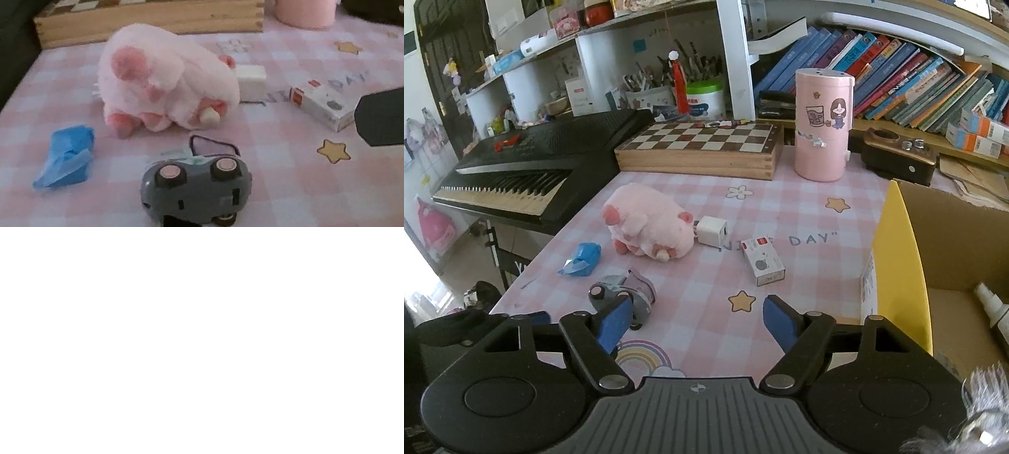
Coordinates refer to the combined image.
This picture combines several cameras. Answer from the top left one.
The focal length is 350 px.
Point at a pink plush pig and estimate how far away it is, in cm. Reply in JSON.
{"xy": [167, 86], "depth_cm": 22.9}
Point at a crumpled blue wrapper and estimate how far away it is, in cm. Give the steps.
Position in the image: (67, 156)
Opposite edges: (47, 152), (90, 169)
Size in the image = sqrt((90 - 47)^2 + (169 - 152)^2) = 46 px
Actual size ≈ 3.2 cm
Depth = focal length * actual size / size in the image = 350 * 3.2 / 46 = 24.3 cm
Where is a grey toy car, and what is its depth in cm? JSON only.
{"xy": [198, 188], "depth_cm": 18.2}
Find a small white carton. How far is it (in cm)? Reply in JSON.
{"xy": [320, 107], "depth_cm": 25.9}
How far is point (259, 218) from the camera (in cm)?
20.3
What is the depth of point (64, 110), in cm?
30.5
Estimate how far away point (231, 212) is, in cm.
19.6
